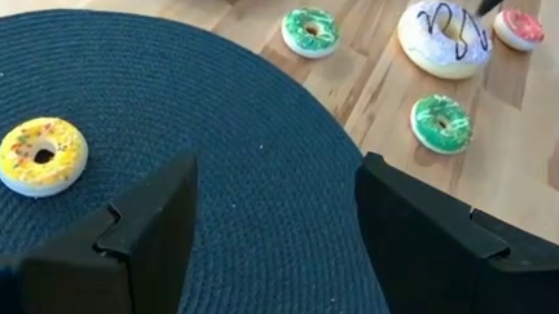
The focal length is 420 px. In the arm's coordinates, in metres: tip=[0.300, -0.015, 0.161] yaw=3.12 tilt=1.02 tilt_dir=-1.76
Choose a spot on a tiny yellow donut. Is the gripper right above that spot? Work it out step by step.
Tiny yellow donut: at (42, 154)
Where the gripper would land: (190, 305)
Offset right in the picture ≈ -0.100 m
Offset up in the picture ≈ 0.081 m
Picture right, in the arm's axes = (cos(yaw), sin(yaw)) = (cos(3.12), sin(3.12)) = (-1.000, 0.022)
Picture up, in the arm's axes = (-sin(yaw), cos(yaw)) = (-0.022, -1.000)
Move = offset right · picture right + offset up · picture up = -0.100 · (-1.000, 0.022) + 0.081 · (-0.022, -1.000) = (0.098, -0.083) m
Goal = tip + move = (0.300, -0.015) + (0.098, -0.083) = (0.398, -0.098) m
Length of the move = √(0.098² + (-0.083)²) = 0.128 m
Lined up (within 0.02 m)? 0.128 ≥ 0.02, so no
